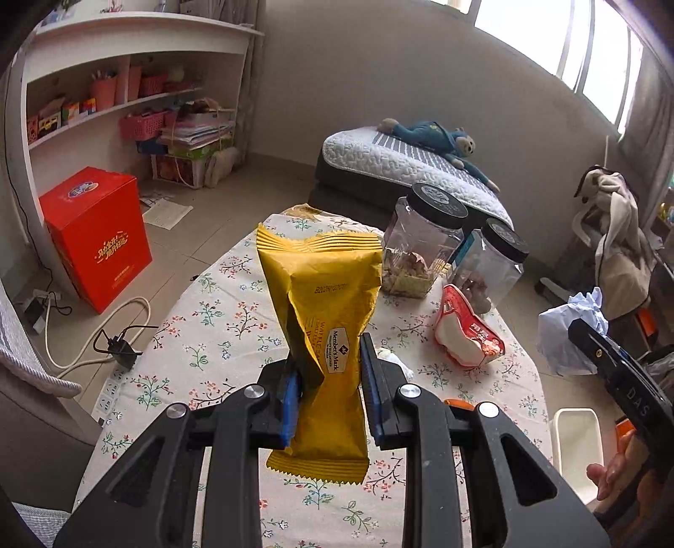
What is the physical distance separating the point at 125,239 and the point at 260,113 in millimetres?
940

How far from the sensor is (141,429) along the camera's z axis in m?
0.181

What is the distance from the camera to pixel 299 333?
0.088 metres

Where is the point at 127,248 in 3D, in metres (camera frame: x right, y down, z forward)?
(-0.560, -0.084, 0.546)

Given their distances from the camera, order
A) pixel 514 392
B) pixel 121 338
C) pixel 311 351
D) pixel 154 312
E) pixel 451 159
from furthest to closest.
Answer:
1. pixel 451 159
2. pixel 154 312
3. pixel 121 338
4. pixel 514 392
5. pixel 311 351

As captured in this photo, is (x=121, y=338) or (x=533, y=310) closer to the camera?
(x=121, y=338)

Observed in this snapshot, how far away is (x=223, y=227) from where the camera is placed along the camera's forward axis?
866 mm

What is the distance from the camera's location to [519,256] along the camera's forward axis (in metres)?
0.322

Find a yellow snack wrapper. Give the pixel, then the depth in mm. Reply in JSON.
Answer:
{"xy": [324, 304], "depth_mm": 95}

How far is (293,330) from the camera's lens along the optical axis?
0.088m

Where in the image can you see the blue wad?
(565,332)

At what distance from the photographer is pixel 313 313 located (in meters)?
0.095

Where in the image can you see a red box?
(97, 235)

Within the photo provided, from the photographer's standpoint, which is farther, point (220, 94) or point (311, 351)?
point (220, 94)

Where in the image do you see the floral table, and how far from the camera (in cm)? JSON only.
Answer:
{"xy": [219, 320], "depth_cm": 30.9}

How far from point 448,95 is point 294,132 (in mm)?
757

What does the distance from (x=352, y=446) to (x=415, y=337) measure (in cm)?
29.3

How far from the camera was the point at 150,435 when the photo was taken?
0.052 metres

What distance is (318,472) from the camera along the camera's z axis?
0.290ft

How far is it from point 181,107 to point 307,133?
0.615m

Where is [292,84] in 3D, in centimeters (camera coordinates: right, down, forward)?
(-18.7, -91.8, 96.5)

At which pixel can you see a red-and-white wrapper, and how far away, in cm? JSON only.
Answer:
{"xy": [468, 337], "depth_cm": 32.5}
